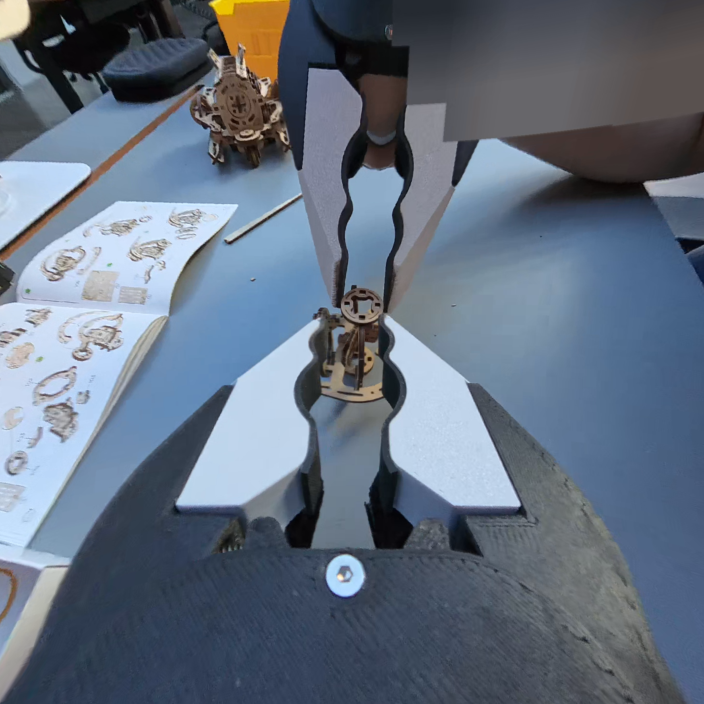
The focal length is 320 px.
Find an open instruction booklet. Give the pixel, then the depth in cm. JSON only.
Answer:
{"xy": [73, 318], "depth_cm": 24.5}

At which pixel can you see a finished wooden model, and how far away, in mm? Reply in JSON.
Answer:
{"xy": [236, 113], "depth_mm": 342}

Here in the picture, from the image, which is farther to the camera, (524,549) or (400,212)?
(400,212)

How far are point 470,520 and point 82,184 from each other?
0.53 meters

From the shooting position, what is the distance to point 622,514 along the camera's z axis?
151mm

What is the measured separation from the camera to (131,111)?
50.6cm

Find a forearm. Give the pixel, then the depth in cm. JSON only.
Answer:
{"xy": [638, 147], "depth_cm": 25.6}

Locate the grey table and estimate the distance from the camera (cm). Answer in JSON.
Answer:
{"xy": [533, 297], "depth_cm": 23.0}

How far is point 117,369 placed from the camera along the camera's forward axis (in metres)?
0.21

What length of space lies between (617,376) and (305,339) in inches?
7.48

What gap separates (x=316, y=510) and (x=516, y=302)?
0.618ft

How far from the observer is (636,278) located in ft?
0.76

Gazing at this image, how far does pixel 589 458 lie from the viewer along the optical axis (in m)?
0.17

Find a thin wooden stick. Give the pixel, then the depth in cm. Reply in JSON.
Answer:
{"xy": [261, 220], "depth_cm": 30.7}

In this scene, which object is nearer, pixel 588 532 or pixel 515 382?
pixel 588 532

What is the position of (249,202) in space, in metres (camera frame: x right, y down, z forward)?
(-0.105, -0.153, 0.332)

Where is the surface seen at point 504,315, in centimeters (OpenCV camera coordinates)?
(10.6, -2.5, 22.3)

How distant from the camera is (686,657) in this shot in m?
0.12

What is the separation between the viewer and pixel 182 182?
14.48 inches

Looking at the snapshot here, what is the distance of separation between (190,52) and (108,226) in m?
0.43

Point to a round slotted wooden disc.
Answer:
(362,306)

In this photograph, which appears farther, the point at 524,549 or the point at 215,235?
the point at 215,235

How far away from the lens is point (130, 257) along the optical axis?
0.27 meters
